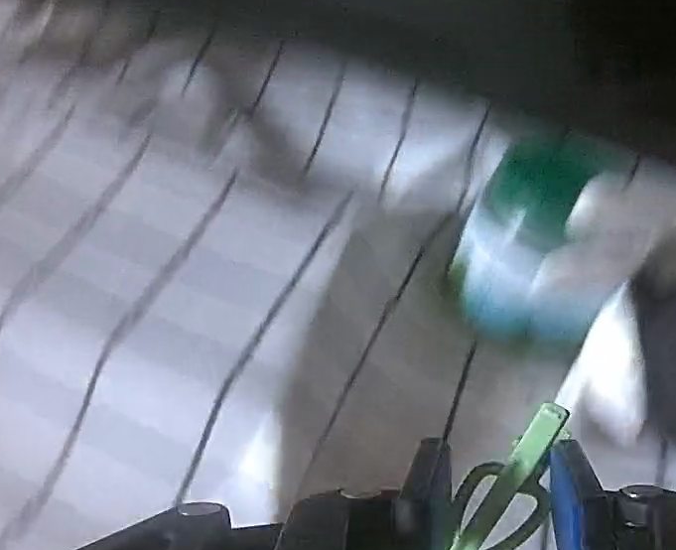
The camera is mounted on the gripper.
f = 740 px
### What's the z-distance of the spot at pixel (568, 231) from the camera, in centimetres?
Estimated at 29.3 centimetres.

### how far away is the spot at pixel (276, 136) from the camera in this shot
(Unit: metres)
0.442 metres.

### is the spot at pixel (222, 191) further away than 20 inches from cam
no

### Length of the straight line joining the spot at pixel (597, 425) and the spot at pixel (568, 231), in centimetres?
About 9.2 centimetres apart.

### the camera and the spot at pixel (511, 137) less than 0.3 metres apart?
no

